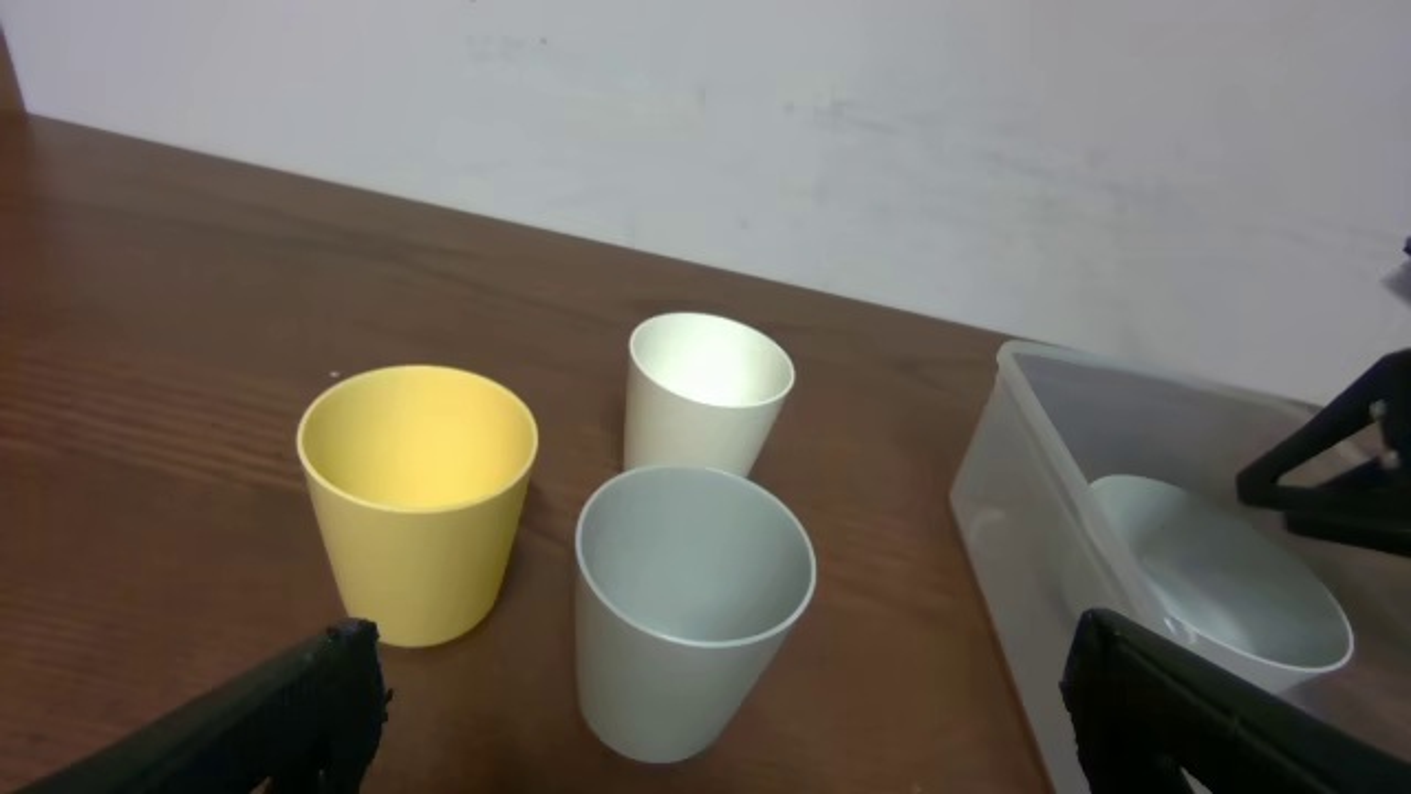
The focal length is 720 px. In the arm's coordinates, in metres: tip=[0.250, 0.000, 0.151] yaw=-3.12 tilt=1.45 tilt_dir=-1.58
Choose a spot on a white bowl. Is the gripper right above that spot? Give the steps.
White bowl: at (1262, 616)
Going straight down, the gripper lands: below the picture
Gap right in the picture ≈ 0.304 m
Gap up in the picture ≈ 0.168 m
Picture right, in the arm's axes = (cos(yaw), sin(yaw)) = (cos(-3.12), sin(-3.12)) = (-1.000, -0.022)
Picture up, in the arm's axes = (-sin(yaw), cos(yaw)) = (0.022, -1.000)
Move = gap right × picture right + gap up × picture up = 0.304 × (-1.000, -0.022) + 0.168 × (0.022, -1.000) = (-0.300, -0.175) m
New position = tip + move = (0.250, 0.000) + (-0.300, -0.175) = (-0.050, -0.175) m
Length of the move = √((-0.300)² + (-0.175)²) = 0.347 m
Lined up (within 0.02 m)? 0.347 ≥ 0.02, so no
